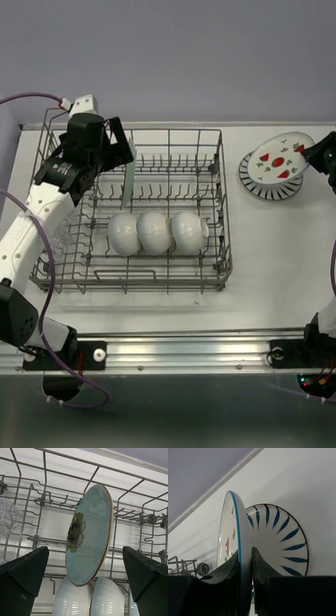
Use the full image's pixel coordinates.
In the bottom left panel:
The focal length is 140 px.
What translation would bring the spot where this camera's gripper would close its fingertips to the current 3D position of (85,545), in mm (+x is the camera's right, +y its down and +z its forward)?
(2, 10, 127)

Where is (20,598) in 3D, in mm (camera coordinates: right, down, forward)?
(-42, 45, 93)

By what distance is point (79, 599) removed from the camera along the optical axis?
0.272m

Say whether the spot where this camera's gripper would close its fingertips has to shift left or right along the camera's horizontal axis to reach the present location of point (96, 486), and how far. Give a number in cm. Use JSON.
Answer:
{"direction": "right", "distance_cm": 2.3}

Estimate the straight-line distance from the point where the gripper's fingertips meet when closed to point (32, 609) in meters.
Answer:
0.072

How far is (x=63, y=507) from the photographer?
16.34 inches

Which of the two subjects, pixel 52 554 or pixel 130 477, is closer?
pixel 52 554

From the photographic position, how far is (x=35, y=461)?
1.365ft

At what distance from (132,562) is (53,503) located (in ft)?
1.040

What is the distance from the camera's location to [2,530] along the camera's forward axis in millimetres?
280

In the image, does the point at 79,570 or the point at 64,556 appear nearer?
the point at 79,570

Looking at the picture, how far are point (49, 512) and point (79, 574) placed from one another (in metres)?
0.222

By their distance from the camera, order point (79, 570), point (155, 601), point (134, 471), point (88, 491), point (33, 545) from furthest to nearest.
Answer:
1. point (134, 471)
2. point (33, 545)
3. point (88, 491)
4. point (79, 570)
5. point (155, 601)

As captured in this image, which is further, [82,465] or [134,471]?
[134,471]

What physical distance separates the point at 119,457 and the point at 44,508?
325mm

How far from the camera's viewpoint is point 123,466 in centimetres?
48.4

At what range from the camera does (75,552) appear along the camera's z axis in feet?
1.016

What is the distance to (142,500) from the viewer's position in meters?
0.481

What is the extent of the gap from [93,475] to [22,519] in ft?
0.648

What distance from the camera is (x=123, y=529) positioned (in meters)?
0.450

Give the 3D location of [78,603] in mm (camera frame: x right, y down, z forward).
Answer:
(-11, 142, 270)

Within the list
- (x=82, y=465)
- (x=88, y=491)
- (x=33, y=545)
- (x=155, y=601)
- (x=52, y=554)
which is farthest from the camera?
(x=82, y=465)

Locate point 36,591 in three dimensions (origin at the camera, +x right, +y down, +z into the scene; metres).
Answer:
(-0.041, 0.051, 0.119)

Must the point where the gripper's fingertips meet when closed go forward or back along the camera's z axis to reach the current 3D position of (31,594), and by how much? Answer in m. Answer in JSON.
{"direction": "back", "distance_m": 0.041}

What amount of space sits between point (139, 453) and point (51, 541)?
43.3 centimetres

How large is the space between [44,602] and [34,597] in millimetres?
289

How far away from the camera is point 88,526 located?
28.8 cm
